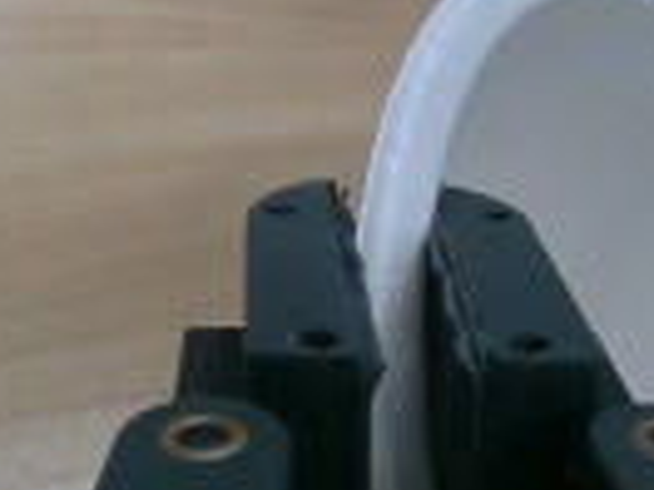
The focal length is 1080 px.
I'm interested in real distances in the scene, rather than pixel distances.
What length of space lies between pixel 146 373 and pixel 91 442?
1.8 centimetres

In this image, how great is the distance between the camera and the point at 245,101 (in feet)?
0.825

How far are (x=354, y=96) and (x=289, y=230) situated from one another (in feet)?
0.536

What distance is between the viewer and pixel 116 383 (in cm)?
19.0

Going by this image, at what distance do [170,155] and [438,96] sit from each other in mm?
113

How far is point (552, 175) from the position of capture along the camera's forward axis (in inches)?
7.80

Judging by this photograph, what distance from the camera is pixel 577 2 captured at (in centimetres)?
18.0

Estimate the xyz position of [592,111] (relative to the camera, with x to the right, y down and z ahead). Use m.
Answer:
(0.048, -0.024, 0.198)

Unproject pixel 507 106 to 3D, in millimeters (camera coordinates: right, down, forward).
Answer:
(31, -24, 187)

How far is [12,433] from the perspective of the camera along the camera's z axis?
17.7 cm

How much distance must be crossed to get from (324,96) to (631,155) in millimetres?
85

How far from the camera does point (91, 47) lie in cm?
24.5

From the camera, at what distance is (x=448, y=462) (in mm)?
92

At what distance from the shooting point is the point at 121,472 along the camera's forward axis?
72 mm

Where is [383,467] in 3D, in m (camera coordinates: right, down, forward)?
(0.005, 0.020, 0.096)

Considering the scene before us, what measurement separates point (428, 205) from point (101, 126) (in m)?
0.130

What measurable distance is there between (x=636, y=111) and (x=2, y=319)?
12.2cm

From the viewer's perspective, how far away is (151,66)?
0.248 meters
